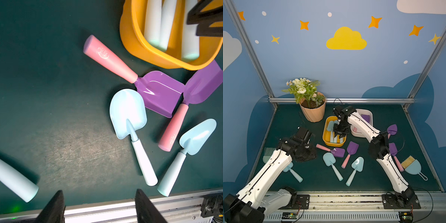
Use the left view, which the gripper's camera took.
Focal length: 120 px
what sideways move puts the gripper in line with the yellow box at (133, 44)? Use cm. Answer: Right by 4.9 centimetres
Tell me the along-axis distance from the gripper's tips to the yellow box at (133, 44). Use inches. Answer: 5.8 inches
